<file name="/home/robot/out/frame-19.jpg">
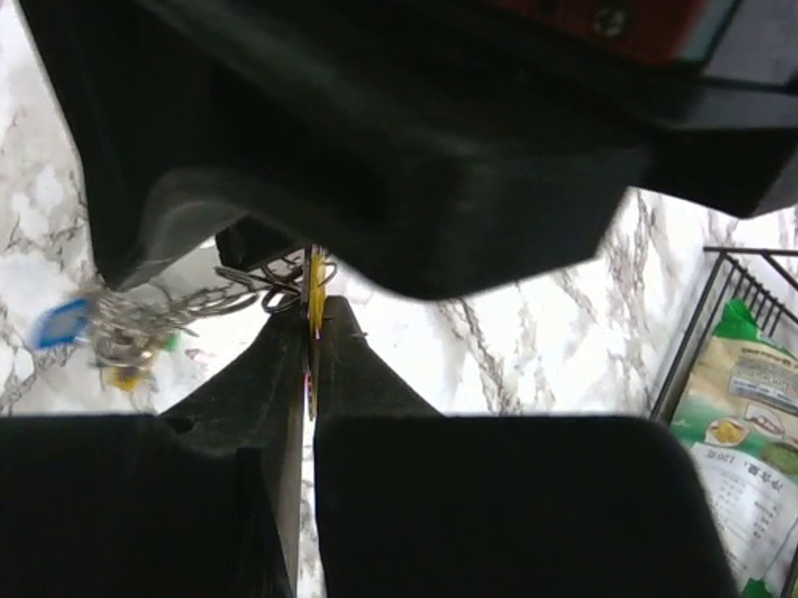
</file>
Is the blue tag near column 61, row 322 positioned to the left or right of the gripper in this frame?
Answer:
Left, as far as I can tell.
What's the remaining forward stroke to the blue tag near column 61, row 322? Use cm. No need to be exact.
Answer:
That'd be 10 cm.
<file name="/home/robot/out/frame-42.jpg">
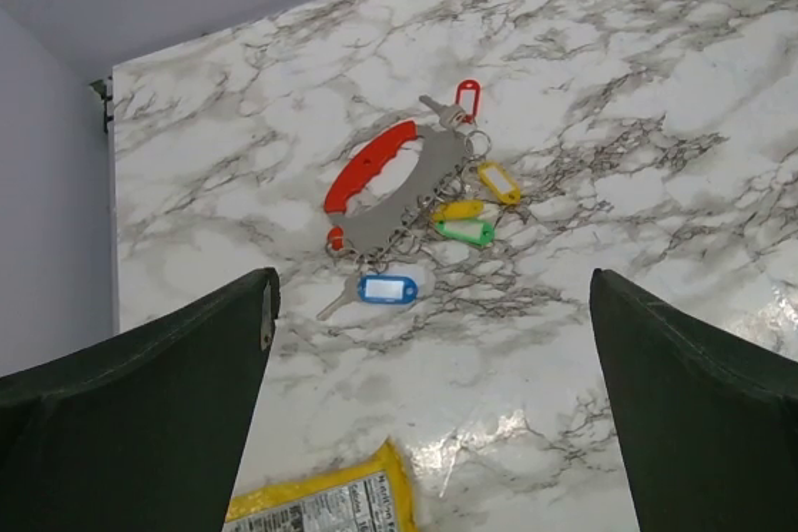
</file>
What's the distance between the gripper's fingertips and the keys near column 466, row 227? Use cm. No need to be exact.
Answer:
About 32 cm from the keys near column 466, row 227.
